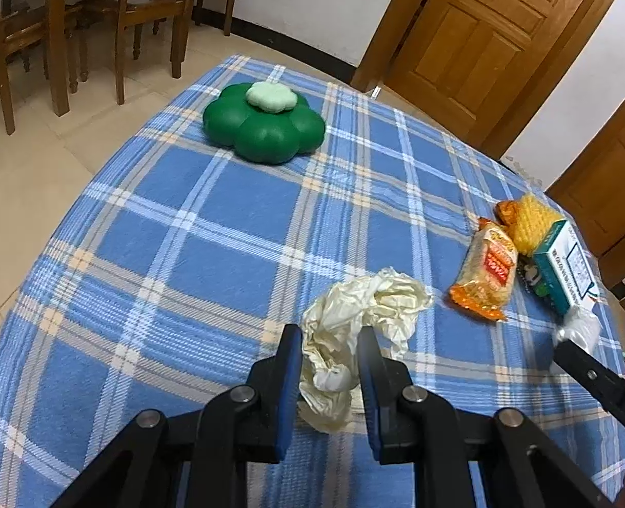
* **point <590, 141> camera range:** 113.6 cm.
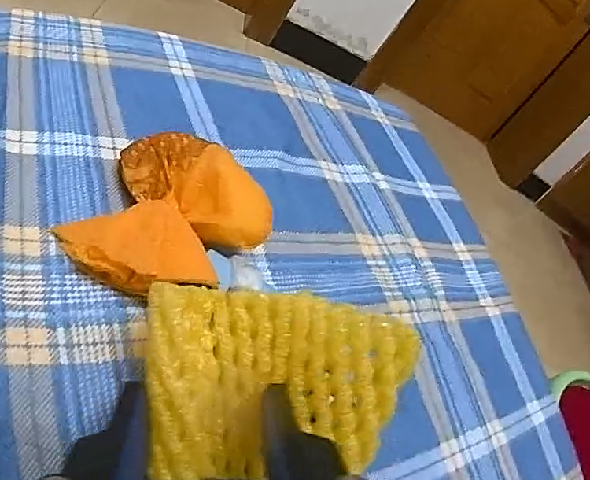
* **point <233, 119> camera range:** 23.8 cm.
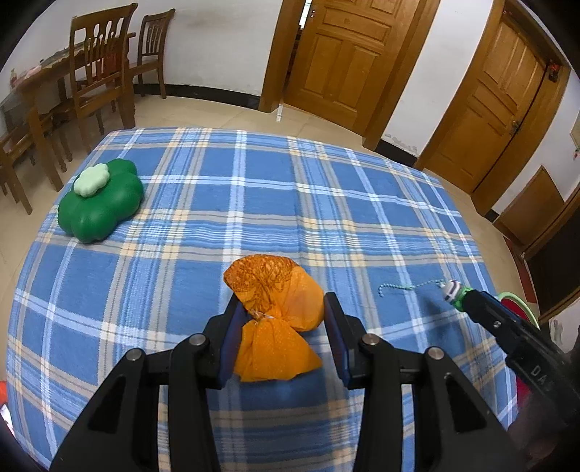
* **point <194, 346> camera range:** 7.0 cm.
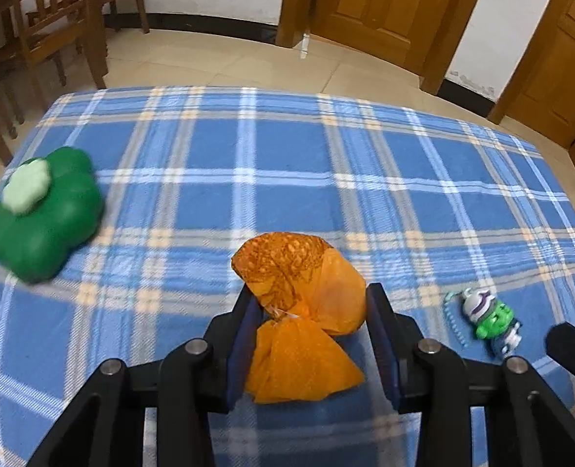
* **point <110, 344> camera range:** 12.4 cm.
